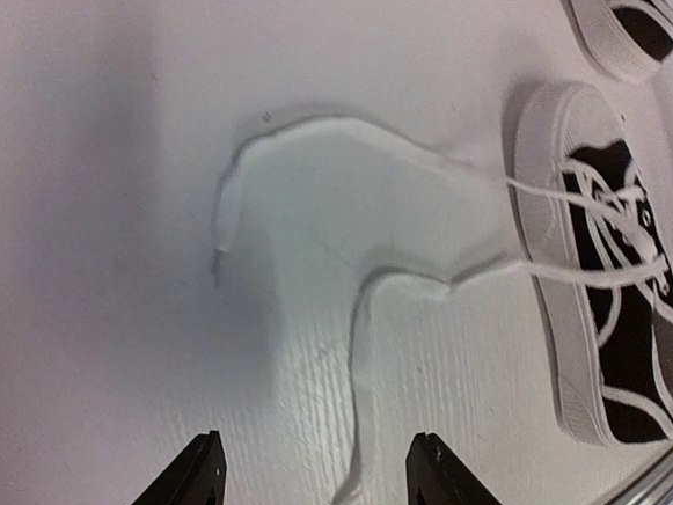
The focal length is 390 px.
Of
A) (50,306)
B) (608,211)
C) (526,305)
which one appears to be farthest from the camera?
(526,305)

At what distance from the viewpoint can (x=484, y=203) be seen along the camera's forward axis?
0.711 feet

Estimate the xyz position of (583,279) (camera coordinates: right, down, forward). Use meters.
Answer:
(0.135, 0.015, 0.187)

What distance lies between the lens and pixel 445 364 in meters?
0.205

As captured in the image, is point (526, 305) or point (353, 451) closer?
point (353, 451)

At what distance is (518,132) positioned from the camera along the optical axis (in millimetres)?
215

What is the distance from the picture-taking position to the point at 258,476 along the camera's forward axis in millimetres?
175

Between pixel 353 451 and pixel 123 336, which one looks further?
pixel 353 451

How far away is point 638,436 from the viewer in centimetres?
17.8

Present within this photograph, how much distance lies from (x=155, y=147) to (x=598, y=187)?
0.239m

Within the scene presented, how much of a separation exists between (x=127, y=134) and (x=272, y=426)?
15.9 cm

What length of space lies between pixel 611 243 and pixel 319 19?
0.678 ft

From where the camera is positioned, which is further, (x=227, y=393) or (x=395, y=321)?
(x=395, y=321)

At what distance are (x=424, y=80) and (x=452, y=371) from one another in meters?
0.166

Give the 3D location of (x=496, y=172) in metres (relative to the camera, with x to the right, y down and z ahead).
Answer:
(0.096, -0.048, 0.221)

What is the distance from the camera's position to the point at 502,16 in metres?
0.234

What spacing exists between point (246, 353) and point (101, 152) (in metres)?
0.121

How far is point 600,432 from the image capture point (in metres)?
0.193

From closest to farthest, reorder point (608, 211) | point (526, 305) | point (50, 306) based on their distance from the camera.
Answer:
point (50, 306)
point (608, 211)
point (526, 305)

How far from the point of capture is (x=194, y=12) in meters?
0.178

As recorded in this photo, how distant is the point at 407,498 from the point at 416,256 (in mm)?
140

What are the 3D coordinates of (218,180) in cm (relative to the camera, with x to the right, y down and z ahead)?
(-5.6, -3.4, 17.8)

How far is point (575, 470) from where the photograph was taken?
0.235 meters
